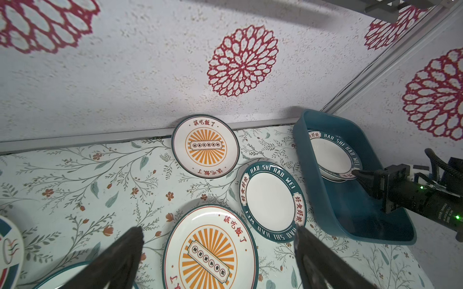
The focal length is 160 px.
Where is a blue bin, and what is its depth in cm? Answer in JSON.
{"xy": [348, 213], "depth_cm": 44.9}
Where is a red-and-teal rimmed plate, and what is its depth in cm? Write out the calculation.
Pixel: (209, 258)
Edges: (165, 246), (255, 246)
Apparent size = 255 - 165 = 90 px
Actual size: about 17.8 cm
Distance = focal length * actual size / apparent size = 160 * 17.8 / 90 = 31.6 cm
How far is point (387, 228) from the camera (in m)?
0.431
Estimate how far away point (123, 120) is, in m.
0.391
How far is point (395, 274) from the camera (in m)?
0.399
